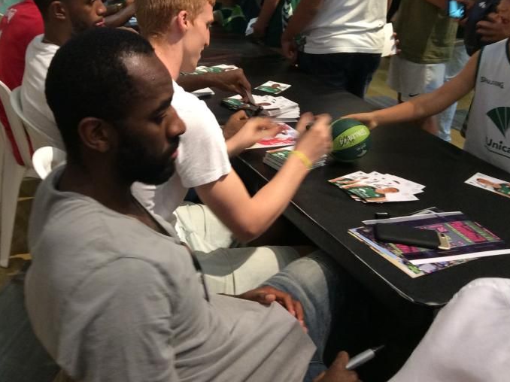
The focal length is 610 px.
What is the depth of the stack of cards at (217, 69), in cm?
272.9
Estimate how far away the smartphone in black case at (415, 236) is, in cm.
144.1
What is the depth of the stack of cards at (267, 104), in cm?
228.5
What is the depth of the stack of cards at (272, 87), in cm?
250.8
